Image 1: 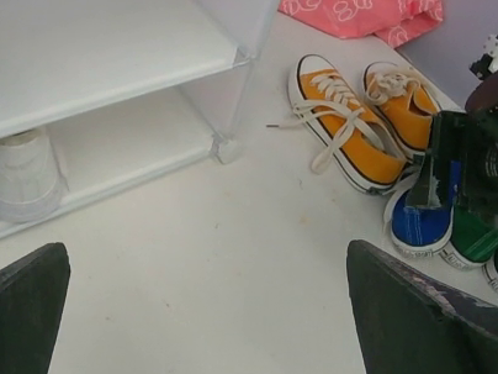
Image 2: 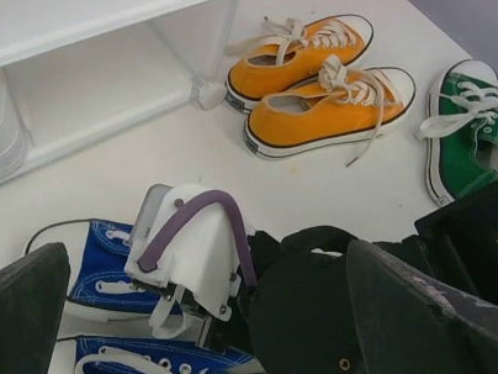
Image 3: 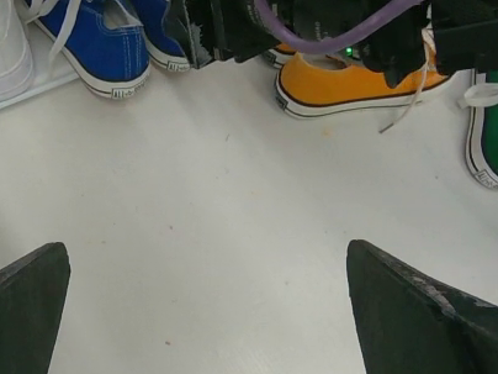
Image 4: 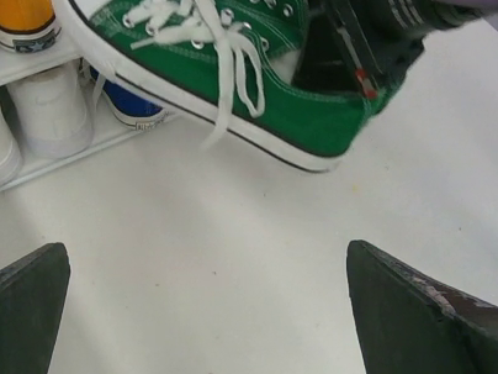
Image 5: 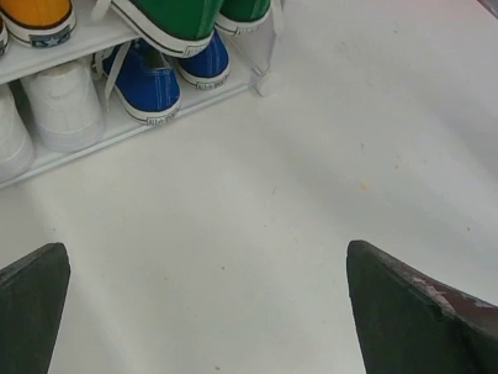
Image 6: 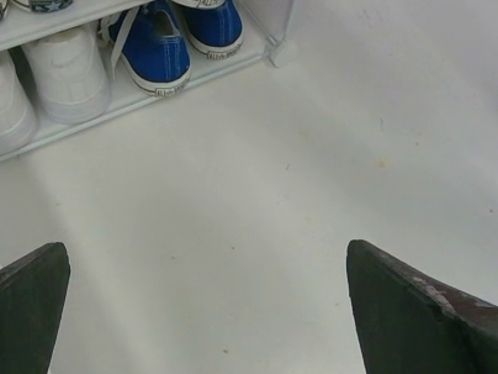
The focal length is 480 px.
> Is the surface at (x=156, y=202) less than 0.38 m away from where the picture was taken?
No
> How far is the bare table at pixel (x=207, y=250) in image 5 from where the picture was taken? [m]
0.528 m
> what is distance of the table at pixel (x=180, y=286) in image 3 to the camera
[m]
0.426 m
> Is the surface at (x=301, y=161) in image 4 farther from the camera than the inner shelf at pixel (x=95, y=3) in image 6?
No
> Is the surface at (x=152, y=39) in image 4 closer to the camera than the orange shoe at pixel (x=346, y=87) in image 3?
Yes
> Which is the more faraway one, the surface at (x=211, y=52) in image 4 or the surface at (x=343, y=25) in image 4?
The surface at (x=211, y=52) in image 4
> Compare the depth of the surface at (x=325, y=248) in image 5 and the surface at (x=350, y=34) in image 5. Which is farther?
The surface at (x=350, y=34) in image 5
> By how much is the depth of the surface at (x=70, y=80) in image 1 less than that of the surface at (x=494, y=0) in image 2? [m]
0.339 m
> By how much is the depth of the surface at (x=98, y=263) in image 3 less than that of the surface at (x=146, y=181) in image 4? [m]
0.138 m
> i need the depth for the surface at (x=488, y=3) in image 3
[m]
0.212 m
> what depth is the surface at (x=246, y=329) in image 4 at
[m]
0.491 m
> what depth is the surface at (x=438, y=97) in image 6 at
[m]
0.633 m
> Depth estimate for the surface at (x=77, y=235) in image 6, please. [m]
0.479 m
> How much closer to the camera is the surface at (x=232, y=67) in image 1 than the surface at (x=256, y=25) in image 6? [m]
0.099 m
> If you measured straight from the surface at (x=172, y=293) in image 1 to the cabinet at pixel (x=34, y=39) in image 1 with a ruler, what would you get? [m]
0.294 m
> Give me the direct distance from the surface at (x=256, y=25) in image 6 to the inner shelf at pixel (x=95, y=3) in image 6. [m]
0.242 m
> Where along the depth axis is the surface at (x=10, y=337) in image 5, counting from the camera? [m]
0.106 m
